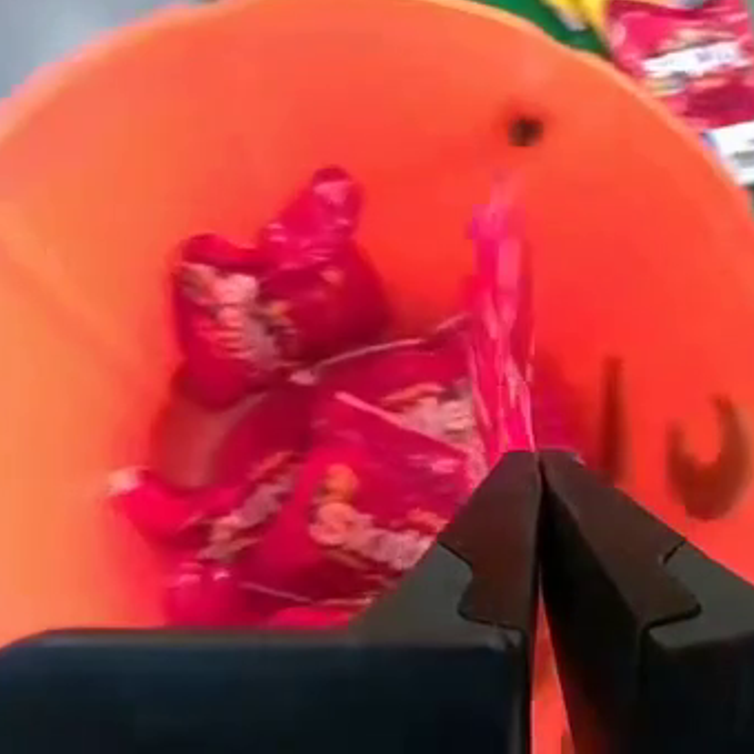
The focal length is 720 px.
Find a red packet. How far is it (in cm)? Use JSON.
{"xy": [278, 300], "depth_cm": 20.7}
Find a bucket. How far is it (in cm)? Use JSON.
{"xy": [154, 145], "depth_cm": 15.4}
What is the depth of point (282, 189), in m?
0.197
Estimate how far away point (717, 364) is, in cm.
17.3
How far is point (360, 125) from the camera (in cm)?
18.4
